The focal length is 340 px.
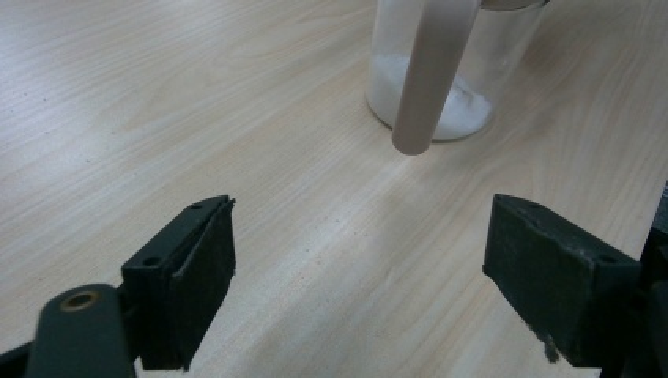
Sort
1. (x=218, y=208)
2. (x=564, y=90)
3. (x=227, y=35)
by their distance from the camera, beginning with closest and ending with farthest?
1. (x=218, y=208)
2. (x=564, y=90)
3. (x=227, y=35)

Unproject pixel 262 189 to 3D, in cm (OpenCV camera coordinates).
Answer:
(-3.6, 0.0, 17.1)

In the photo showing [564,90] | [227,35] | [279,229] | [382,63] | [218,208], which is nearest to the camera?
[218,208]

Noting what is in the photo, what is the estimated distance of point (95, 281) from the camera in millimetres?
138

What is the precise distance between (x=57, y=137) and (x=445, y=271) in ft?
0.70

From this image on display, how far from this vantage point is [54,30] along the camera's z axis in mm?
250

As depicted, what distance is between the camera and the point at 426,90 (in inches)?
5.24

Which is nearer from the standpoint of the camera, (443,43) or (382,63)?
(443,43)

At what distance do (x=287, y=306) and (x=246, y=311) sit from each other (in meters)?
0.02

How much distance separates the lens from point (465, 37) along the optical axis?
0.12m

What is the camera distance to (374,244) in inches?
6.09

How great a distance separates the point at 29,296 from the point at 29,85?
14.9cm

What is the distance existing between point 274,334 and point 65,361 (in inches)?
3.46

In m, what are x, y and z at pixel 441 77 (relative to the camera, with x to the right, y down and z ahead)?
(0.041, -0.042, 0.128)

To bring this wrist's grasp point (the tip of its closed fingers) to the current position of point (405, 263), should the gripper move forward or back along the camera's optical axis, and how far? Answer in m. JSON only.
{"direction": "forward", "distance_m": 0.036}

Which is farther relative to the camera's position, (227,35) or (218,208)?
(227,35)

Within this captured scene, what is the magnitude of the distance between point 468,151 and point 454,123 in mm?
20

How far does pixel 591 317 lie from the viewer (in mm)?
62

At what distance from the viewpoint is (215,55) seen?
0.24m

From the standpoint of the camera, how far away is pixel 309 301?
0.14 m

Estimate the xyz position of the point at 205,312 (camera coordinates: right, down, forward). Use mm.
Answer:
(-30, 29, 79)

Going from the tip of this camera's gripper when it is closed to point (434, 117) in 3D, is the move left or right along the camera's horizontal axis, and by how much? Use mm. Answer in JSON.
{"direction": "right", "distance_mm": 32}

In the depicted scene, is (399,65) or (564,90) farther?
(564,90)

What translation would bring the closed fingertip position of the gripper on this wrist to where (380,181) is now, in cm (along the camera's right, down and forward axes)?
(1.4, -1.1, 6.4)

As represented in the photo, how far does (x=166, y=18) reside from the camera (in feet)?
0.89

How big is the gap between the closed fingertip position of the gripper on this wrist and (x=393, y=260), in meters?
0.05

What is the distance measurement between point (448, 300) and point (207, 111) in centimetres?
16.7
